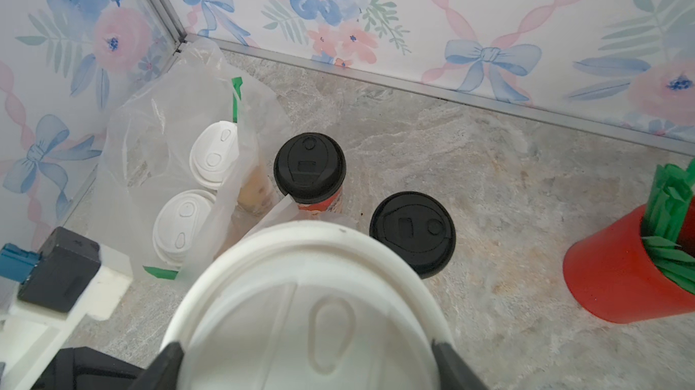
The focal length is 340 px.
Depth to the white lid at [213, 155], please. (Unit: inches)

Its depth is about 17 inches.

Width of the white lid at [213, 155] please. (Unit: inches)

That'd be about 2 inches.

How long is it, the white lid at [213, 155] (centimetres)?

8 centimetres or so.

